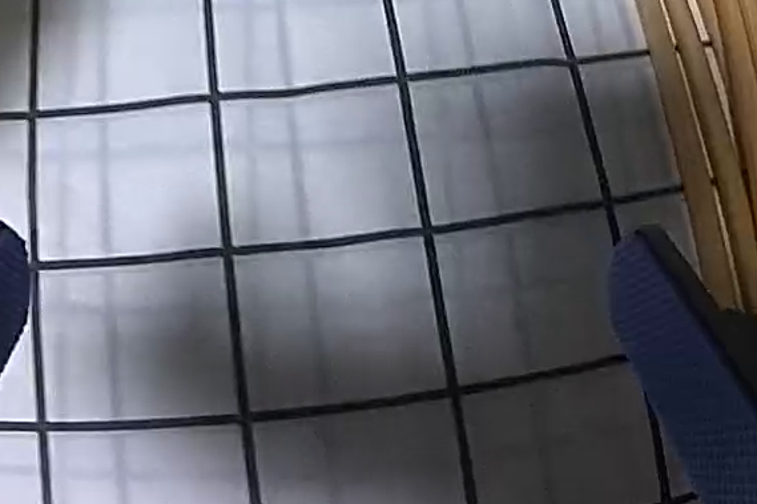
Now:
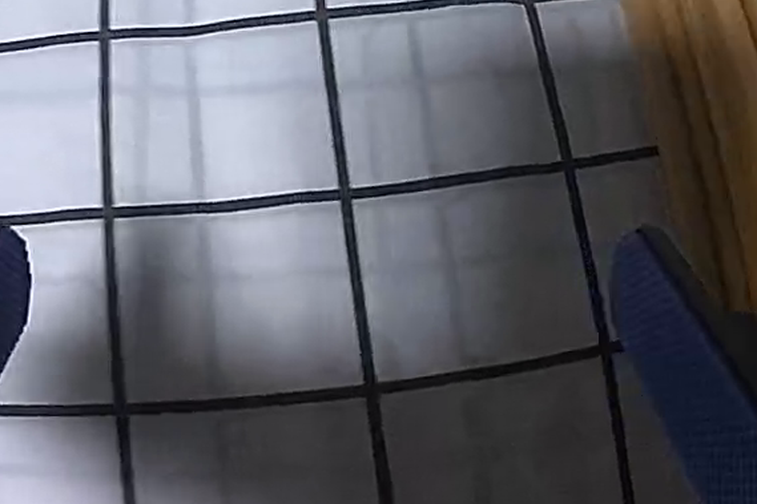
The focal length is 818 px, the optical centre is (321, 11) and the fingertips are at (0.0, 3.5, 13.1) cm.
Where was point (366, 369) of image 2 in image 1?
[449, 375]
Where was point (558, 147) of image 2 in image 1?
[599, 188]
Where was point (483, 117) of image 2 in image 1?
[539, 165]
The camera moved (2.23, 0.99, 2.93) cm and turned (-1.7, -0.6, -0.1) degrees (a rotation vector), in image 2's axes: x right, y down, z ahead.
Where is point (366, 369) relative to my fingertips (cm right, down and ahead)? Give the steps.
Same point in image 1: (449, 375)
Lens distortion: too large to triangulate
Depth by eye ≈ 14.3 cm
Right of the camera ≈ 0.9 cm
Down from the camera ≈ 6.7 cm
From the fingertips = (right, down, depth) - fingertips = (0.9, 6.7, 14.3) - (0.0, 3.5, 13.1) = (0.9, 3.2, 1.2) cm
Is that point where the fingertips would close? no
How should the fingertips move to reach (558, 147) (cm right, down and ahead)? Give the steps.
Same point in image 1: (599, 188)
Lens distortion: too large to triangulate
Depth by eye ≈ 16.3 cm
Right of the camera ≈ 4.9 cm
Down from the camera ≈ 2.8 cm
From the fingertips = (right, down, depth) - fingertips = (4.9, 2.8, 16.3) - (0.0, 3.5, 13.1) = (4.9, -0.7, 3.2) cm
Is that point where the fingertips would close? no
